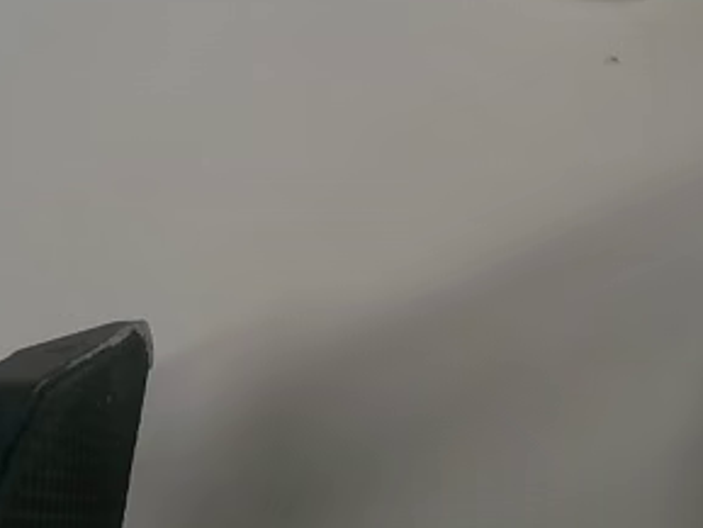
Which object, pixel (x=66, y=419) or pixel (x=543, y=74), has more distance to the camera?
pixel (x=543, y=74)
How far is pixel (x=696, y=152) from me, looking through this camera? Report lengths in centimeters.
12.1 centimetres
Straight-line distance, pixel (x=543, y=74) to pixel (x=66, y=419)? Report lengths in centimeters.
8.0 centimetres
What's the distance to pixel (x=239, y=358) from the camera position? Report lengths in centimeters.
11.6 centimetres
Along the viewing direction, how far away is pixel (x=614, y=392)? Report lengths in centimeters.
10.9 centimetres
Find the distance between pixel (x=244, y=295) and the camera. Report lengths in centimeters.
11.9 centimetres
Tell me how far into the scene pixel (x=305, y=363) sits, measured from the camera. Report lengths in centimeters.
11.5 centimetres
